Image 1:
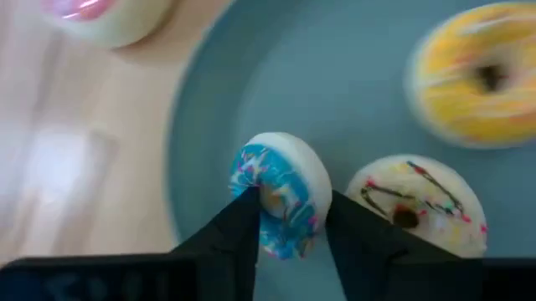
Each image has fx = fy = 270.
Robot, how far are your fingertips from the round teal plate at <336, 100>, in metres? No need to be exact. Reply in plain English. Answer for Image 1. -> Distance from the fingertips to the round teal plate at <336, 100>: 0.05 m.
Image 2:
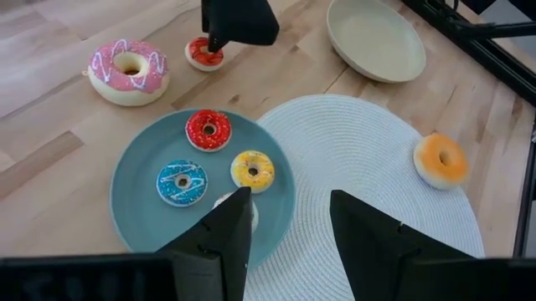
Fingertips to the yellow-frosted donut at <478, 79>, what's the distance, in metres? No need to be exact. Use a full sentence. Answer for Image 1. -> Measured from the fingertips, the yellow-frosted donut at <478, 79> is 0.08 m away.
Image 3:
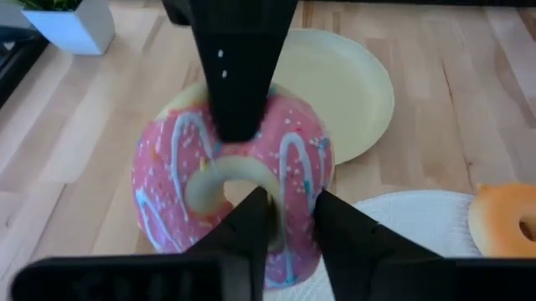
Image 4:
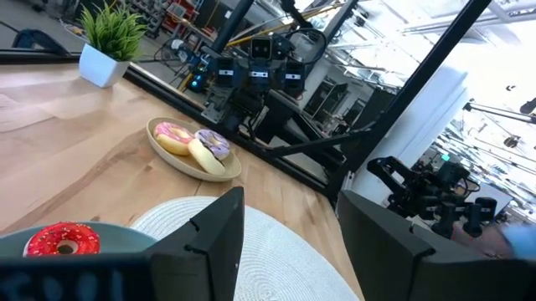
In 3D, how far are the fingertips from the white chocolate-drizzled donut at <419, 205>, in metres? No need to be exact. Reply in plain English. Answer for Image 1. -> Straight-line range from the fingertips to the white chocolate-drizzled donut at <419, 205>: 0.04 m.
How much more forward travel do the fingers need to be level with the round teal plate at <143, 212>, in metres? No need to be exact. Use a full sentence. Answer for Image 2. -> The approach-axis offset between the TCP and the round teal plate at <143, 212> is 0.14 m.
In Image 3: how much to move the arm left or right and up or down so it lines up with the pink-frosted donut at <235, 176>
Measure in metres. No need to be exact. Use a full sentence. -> To aim the arm at the pink-frosted donut at <235, 176>, jog it 0.02 m left and 0.01 m up.
